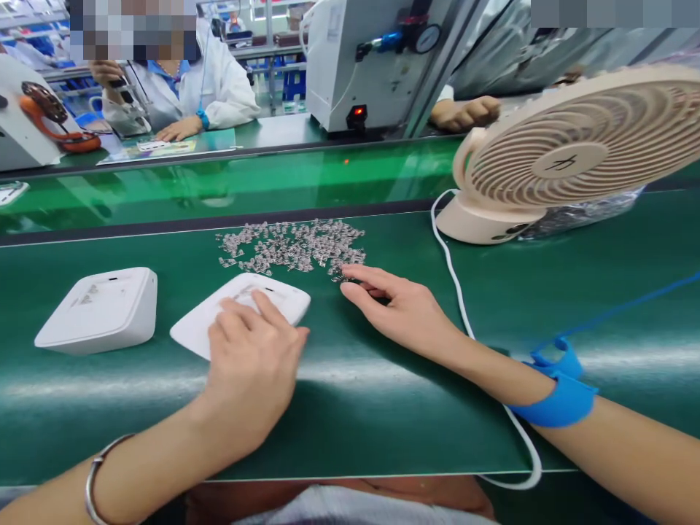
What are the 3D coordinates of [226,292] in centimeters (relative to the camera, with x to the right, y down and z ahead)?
(-12.6, 4.3, 22.1)

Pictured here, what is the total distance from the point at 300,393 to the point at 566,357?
203mm

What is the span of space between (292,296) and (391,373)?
0.125m

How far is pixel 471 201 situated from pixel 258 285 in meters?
0.286

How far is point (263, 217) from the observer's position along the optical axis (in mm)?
711

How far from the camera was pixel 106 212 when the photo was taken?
584mm

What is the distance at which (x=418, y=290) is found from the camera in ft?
0.754

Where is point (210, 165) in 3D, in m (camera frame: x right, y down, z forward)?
(-0.613, -0.603, 0.937)

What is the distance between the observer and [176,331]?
166 millimetres

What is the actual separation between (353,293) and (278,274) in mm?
99

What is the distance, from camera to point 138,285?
0.651 feet

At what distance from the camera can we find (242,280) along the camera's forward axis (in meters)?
0.239

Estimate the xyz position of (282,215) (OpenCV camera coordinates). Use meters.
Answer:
(-0.214, -0.206, 0.744)

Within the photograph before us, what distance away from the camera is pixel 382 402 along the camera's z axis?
21.4 centimetres

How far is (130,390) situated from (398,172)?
2.834 feet

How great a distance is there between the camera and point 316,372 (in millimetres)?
212

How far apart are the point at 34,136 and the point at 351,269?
876 millimetres

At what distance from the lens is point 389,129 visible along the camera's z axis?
0.654 metres
